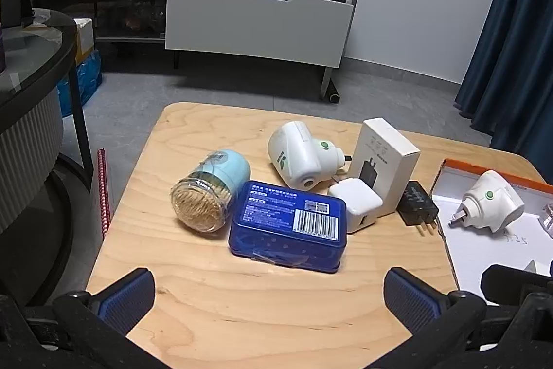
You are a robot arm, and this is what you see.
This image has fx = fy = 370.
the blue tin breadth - 8.3 cm
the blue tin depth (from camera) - 25.9 cm
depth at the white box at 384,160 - 30.2 cm
